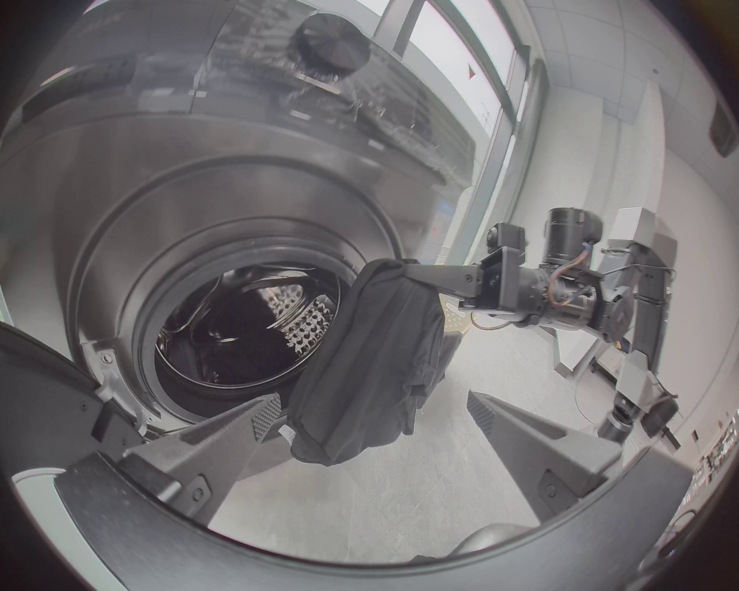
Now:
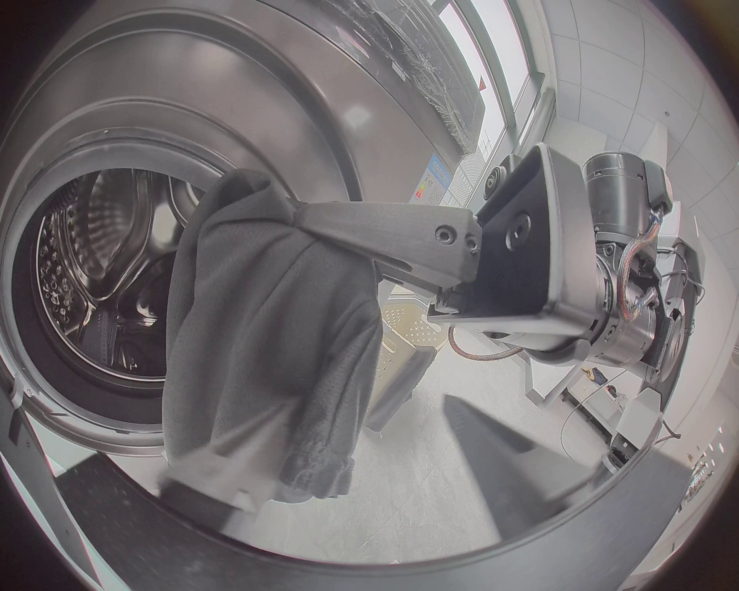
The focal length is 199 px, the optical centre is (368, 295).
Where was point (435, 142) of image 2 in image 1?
[441, 192]
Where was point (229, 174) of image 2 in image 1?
[361, 276]
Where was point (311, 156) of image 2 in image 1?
[370, 231]
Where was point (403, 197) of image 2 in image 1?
[424, 235]
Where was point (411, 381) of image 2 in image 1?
[443, 362]
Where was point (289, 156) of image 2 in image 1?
[358, 234]
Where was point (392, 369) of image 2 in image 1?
hidden
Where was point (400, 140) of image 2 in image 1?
[419, 202]
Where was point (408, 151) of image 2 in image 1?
[425, 206]
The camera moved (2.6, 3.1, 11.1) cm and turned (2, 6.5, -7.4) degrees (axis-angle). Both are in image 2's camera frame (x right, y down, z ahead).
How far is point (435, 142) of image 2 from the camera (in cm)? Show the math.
Same point in image 1: (441, 192)
Lens distortion: too large to triangulate
Estimated depth ≈ 17.2 cm
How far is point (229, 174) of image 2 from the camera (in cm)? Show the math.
Same point in image 1: (361, 276)
Lens distortion: too large to triangulate
Estimated depth ≈ 5.5 cm
